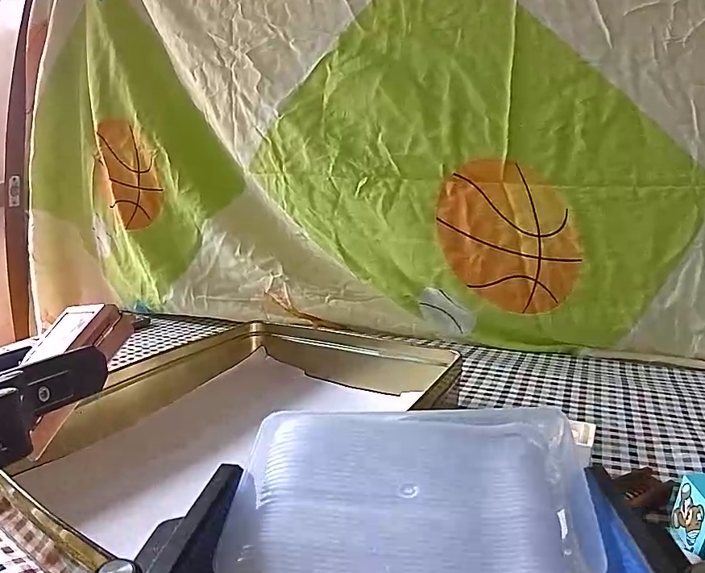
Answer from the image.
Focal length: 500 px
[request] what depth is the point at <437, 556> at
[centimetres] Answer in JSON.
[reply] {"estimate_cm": 8.3}
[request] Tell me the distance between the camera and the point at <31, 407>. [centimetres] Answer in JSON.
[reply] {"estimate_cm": 13.5}
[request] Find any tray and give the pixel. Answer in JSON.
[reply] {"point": [322, 348]}
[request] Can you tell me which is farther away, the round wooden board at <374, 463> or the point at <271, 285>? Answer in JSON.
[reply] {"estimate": null}
